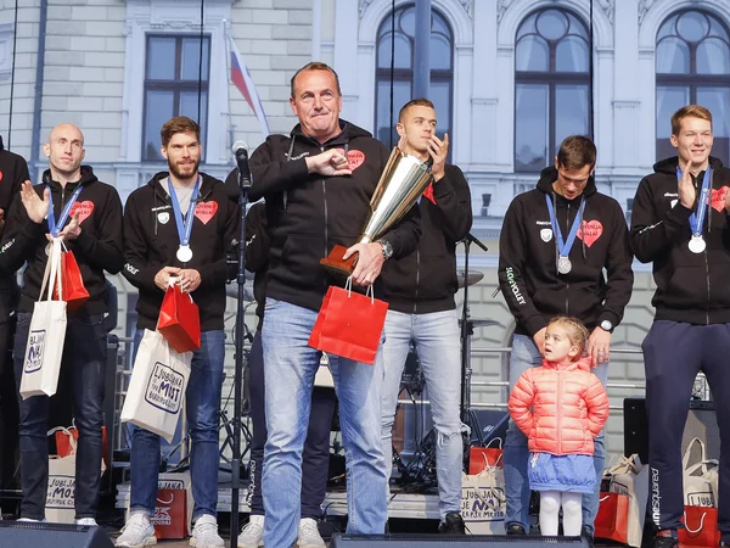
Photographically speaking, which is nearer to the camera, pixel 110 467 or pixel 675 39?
pixel 110 467

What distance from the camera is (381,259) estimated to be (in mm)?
3296

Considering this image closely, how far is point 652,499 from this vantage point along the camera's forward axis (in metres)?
4.39

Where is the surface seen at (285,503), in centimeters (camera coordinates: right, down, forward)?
(-25, 72, 328)

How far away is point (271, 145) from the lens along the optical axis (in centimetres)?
356

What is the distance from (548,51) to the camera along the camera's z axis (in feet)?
31.8

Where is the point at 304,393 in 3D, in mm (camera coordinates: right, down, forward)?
(-194, 386, 3380)

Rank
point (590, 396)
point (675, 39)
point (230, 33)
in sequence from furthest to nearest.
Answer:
1. point (675, 39)
2. point (230, 33)
3. point (590, 396)

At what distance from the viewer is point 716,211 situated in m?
4.28

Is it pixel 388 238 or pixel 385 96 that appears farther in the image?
pixel 385 96

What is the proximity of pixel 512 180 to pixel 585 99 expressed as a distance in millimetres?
1069

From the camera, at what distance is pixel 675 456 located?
4281 mm

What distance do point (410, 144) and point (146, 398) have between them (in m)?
1.43

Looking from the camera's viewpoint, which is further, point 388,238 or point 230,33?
point 230,33

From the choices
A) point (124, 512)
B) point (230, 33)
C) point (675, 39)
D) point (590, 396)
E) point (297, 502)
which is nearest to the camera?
point (297, 502)

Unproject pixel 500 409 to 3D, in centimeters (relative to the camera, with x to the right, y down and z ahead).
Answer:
(120, 120, 934)

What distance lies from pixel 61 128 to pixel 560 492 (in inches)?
100

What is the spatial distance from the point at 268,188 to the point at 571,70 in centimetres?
695

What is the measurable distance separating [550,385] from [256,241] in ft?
4.15

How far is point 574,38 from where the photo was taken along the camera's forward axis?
9601mm

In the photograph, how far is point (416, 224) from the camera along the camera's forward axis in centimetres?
359

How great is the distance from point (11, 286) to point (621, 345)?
20.3 feet

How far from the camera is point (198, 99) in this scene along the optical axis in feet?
25.9
